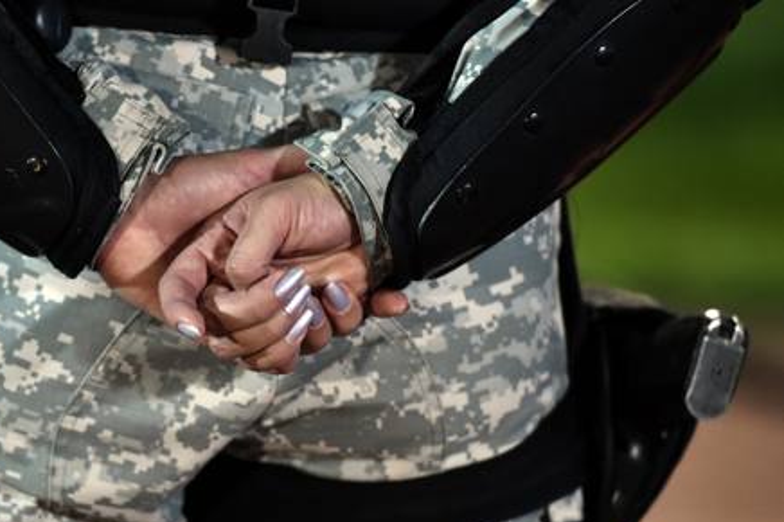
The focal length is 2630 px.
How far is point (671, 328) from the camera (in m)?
1.54
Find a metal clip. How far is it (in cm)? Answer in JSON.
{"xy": [716, 366], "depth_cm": 151.6}
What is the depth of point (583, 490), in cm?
152.6
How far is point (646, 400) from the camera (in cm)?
154.3
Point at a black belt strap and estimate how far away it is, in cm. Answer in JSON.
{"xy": [383, 504], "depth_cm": 145.5}
